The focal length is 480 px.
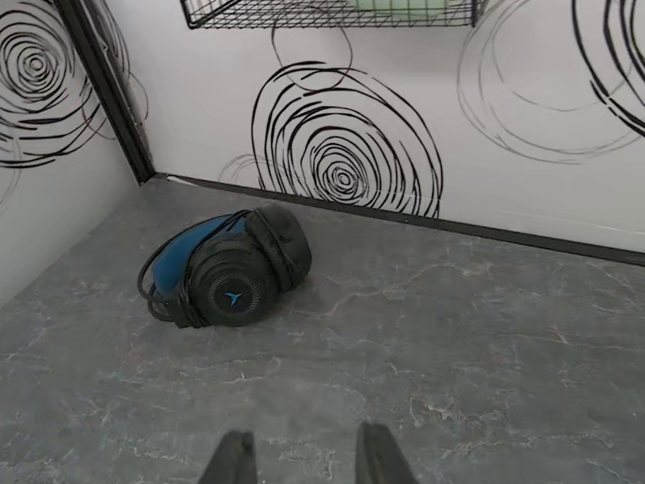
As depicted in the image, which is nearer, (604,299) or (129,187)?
(604,299)

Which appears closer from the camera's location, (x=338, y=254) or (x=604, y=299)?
(x=604, y=299)

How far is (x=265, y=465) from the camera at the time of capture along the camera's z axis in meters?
0.45

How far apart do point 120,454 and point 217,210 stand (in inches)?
14.20

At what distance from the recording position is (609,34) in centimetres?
44.1

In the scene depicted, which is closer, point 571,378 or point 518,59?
point 571,378

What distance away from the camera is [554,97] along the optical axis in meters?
0.50

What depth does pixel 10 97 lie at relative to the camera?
69.3 centimetres

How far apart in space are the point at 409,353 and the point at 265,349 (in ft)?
0.51

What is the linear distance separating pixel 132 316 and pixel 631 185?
1.980 feet

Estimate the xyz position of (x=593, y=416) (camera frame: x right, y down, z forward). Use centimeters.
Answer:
(22.5, 13.2, 42.6)

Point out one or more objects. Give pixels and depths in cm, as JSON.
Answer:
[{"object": "black headphones", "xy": [228, 270], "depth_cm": 51.5}]

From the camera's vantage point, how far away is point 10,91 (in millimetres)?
691

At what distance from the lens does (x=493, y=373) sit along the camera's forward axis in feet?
1.54

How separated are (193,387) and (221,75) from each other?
1.420 feet

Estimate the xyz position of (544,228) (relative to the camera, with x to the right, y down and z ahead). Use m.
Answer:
(0.273, -0.019, 0.601)

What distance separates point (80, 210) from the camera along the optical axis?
83.3cm

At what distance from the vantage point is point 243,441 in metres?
0.09
